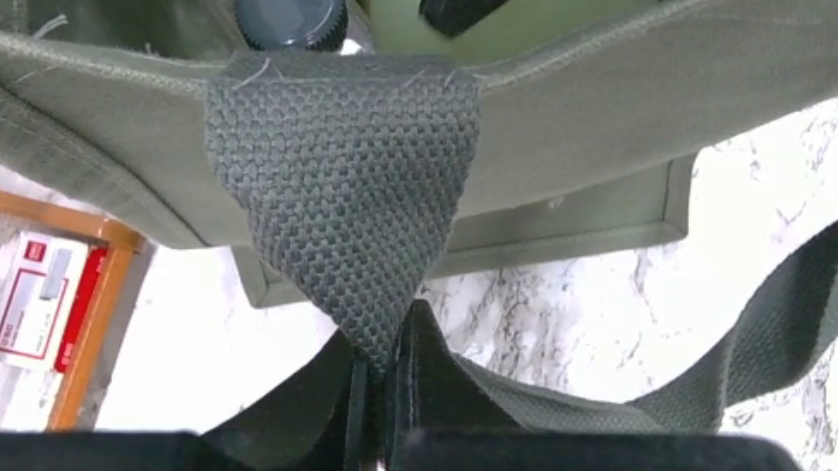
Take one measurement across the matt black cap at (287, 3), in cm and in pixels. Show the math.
Physical size ≈ 3.5 cm
Edge pixels: (234, 3), (344, 3)
Size in pixels = 344 − 234 = 110 px
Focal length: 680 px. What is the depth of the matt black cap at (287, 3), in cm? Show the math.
Depth = focal length × physical size / size in pixels = 680 × 3.5 / 110 = 21.6 cm
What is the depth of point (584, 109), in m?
0.124
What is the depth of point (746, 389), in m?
0.194
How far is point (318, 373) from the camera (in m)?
0.098
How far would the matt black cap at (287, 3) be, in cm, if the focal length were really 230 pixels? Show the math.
Depth = focal length × physical size / size in pixels = 230 × 3.5 / 110 = 7.3 cm
